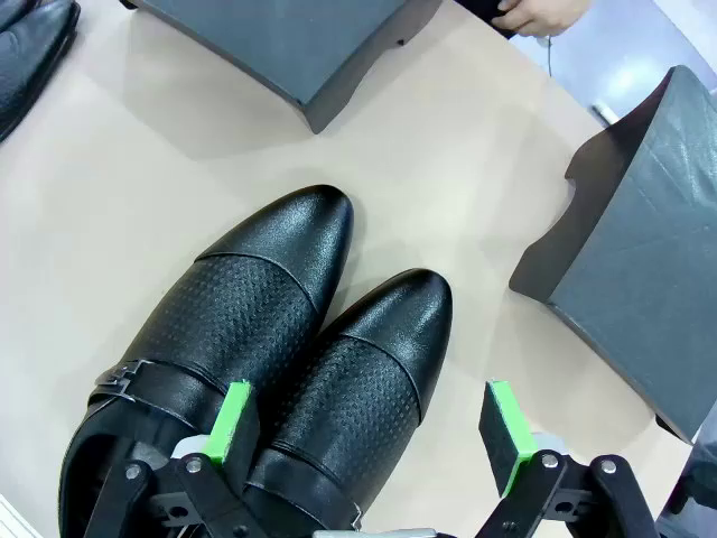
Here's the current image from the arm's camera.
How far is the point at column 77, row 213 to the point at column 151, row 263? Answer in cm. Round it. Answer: 7
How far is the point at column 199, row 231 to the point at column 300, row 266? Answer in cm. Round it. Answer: 9
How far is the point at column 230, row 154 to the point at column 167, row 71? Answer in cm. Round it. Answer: 10
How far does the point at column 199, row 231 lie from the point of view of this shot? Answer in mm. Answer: 254
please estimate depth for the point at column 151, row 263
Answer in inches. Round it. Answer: 10
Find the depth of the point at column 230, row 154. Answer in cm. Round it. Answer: 26
